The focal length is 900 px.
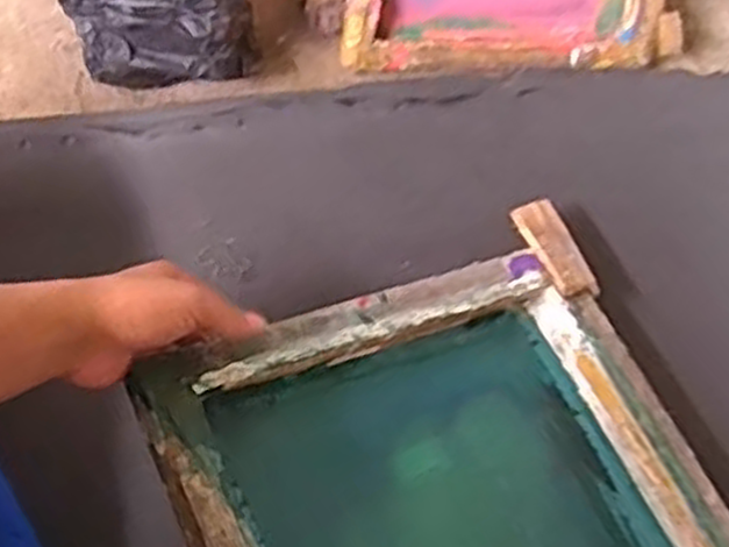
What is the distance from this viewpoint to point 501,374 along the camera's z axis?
70.8 cm

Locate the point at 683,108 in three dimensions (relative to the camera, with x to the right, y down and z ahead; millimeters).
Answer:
(254, -137, 817)

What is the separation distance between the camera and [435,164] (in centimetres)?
76.8

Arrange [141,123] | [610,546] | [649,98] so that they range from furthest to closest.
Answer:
1. [649,98]
2. [141,123]
3. [610,546]

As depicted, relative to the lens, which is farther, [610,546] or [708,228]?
[708,228]

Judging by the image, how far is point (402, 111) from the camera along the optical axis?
2.554 ft

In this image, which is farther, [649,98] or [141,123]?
[649,98]

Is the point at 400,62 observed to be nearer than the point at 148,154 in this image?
No

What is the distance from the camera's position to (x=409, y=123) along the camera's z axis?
776mm

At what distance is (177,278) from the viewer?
1.777ft

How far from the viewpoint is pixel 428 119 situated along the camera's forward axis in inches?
30.71

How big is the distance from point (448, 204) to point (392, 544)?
280 millimetres

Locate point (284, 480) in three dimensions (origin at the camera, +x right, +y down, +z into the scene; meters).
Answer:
(-0.054, 0.136, 0.599)

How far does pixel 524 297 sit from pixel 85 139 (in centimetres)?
37.0

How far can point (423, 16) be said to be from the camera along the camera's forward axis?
888mm

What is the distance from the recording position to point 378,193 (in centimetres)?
75.2

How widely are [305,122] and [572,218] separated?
0.23 m

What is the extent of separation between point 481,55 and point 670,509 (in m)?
0.44

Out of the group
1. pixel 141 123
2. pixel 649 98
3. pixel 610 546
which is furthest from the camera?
pixel 649 98

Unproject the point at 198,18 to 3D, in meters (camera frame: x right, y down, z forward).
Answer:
(-0.142, -0.220, 0.757)

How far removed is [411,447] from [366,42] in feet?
1.32

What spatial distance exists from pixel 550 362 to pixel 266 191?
25.4cm

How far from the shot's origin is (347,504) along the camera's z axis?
613 mm
